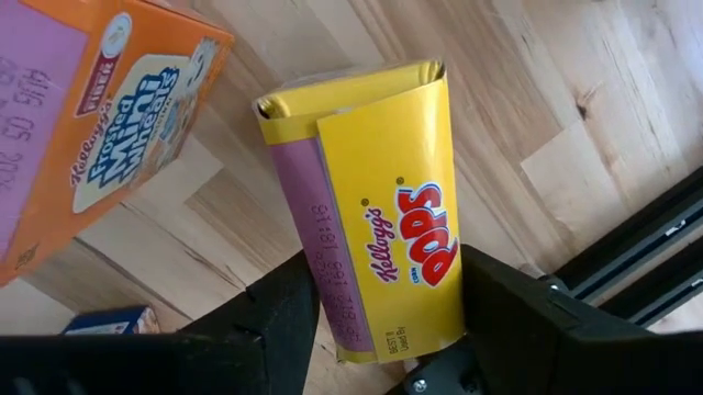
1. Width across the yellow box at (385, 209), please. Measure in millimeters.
37 mm
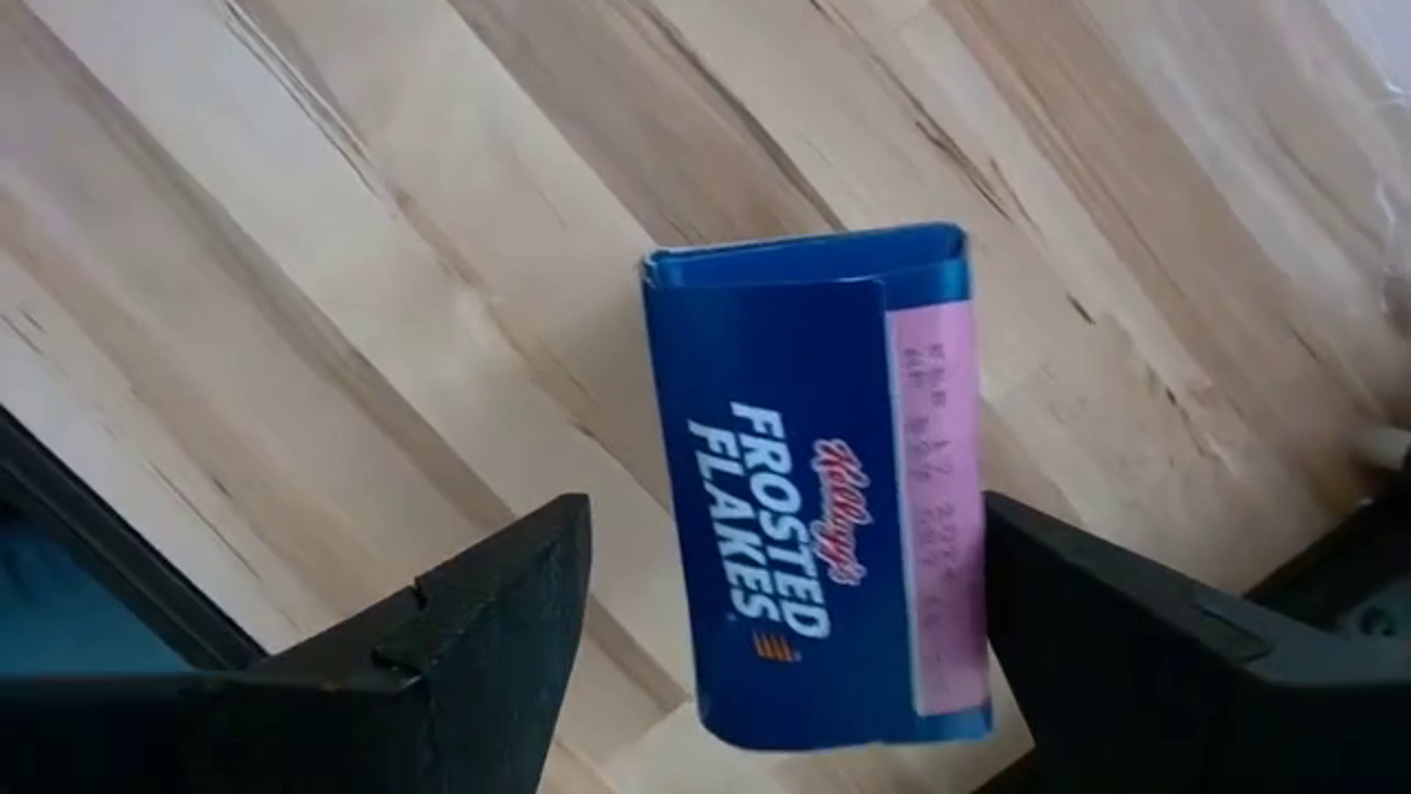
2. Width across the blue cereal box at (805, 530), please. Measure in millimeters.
39 mm
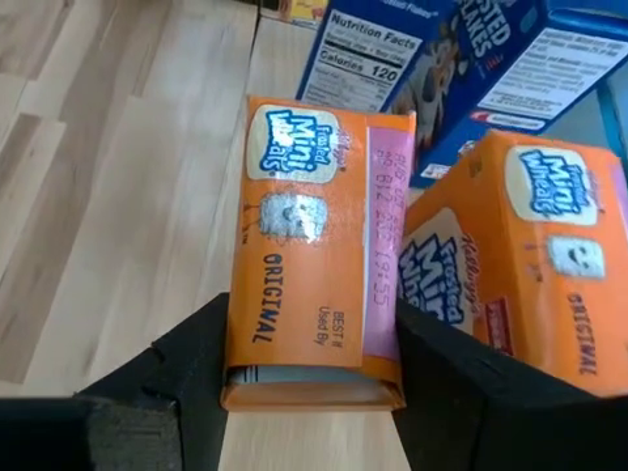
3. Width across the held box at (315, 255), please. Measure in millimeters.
34 mm
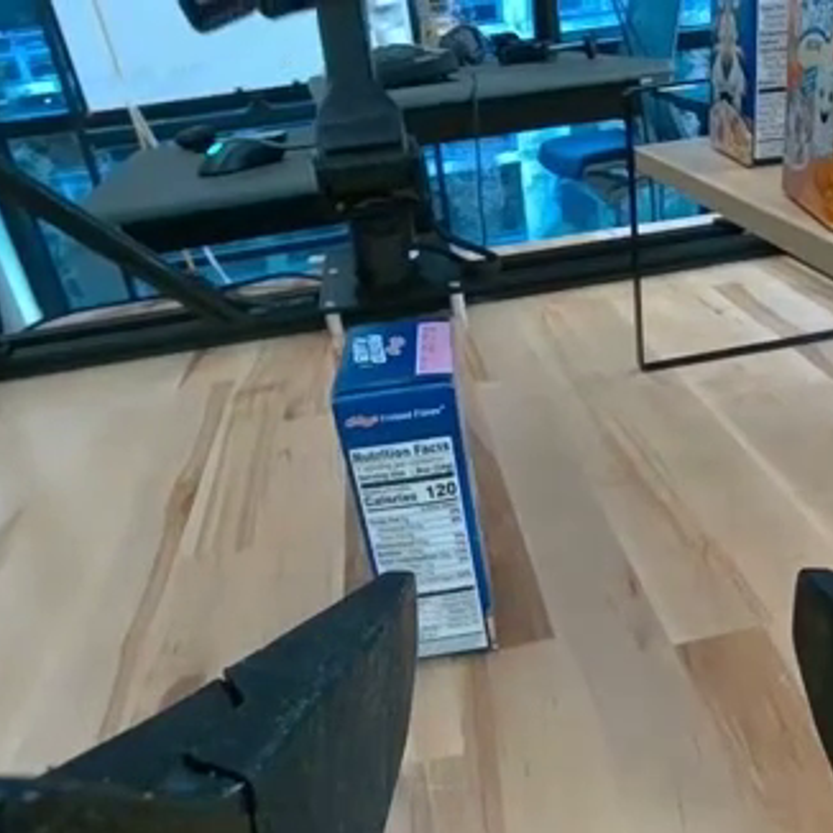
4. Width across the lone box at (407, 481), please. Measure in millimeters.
42 mm
